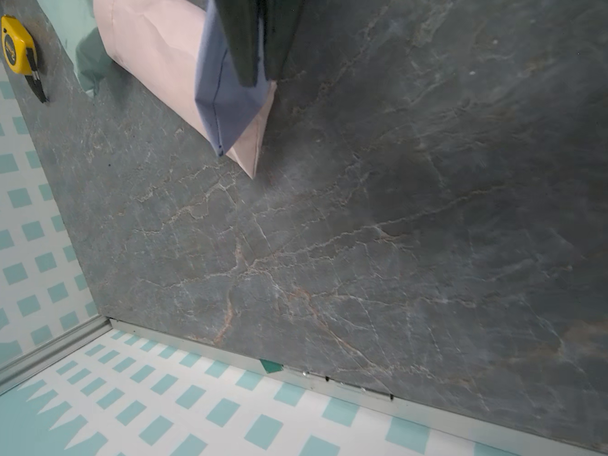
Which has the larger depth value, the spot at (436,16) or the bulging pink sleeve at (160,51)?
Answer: The more distant is the bulging pink sleeve at (160,51).
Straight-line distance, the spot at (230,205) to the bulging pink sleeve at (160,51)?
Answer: 123 millimeters or so.
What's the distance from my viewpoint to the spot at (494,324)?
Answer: It's about 191 millimeters away.
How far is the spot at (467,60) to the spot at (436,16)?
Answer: Close to 25 millimeters.
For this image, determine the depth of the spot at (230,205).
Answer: Somewhere near 275 millimeters.
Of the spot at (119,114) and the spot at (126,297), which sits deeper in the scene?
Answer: The spot at (126,297), it's more distant.
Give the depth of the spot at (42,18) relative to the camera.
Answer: 352 millimeters or so.
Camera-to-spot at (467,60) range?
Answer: Around 160 millimeters.
